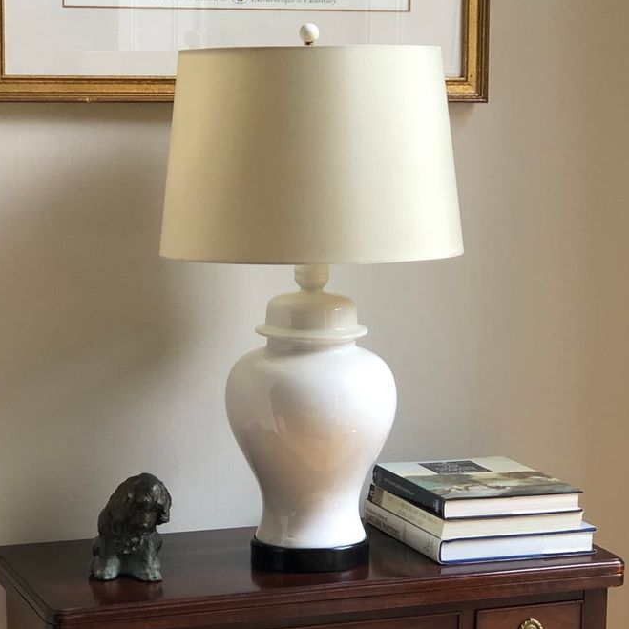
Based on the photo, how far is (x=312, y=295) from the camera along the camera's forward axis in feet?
5.21

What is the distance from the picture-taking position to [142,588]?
1507 millimetres

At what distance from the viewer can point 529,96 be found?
1915 millimetres

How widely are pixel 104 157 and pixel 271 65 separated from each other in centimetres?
41

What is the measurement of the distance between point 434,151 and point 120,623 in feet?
2.23

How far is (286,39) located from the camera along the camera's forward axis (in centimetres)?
178

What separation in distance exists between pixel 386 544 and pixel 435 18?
78cm

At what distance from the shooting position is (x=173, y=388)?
1807mm

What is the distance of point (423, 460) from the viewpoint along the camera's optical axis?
1.94 m

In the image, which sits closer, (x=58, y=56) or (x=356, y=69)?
(x=356, y=69)

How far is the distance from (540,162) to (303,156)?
0.63 m

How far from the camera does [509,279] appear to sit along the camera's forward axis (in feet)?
6.35

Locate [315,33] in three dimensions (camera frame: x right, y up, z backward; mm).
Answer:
(1, 355, -1544)

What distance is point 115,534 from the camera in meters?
1.54

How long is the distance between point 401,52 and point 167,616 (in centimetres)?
73

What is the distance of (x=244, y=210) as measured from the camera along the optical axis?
1.43 meters

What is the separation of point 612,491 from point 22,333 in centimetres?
99

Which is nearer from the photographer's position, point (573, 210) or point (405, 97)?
point (405, 97)

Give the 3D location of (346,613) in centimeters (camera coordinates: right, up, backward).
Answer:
(4, -38, -154)

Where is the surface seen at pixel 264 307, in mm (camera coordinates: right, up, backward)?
(-75, 10, -1835)
